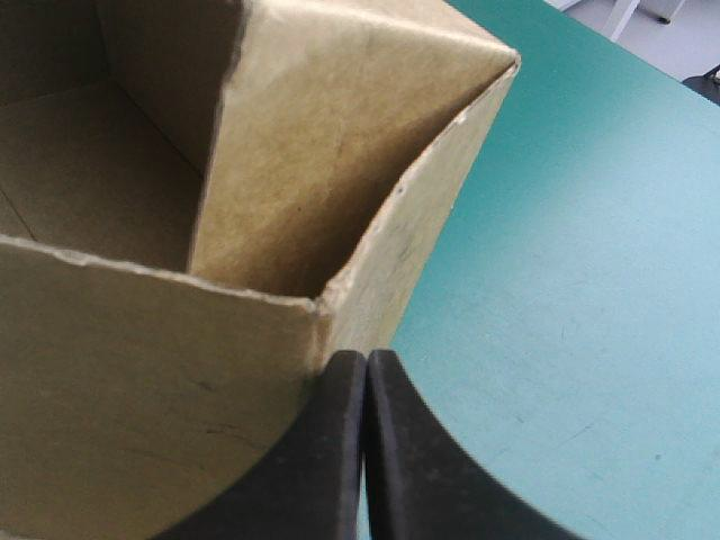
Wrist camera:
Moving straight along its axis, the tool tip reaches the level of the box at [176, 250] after 16.5 centimetres.
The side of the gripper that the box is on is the left.
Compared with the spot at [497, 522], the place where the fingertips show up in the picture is higher.
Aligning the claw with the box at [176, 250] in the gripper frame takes 9.6 centimetres to the left and 3.2 centimetres down.
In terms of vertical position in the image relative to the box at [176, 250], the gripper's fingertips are further down.
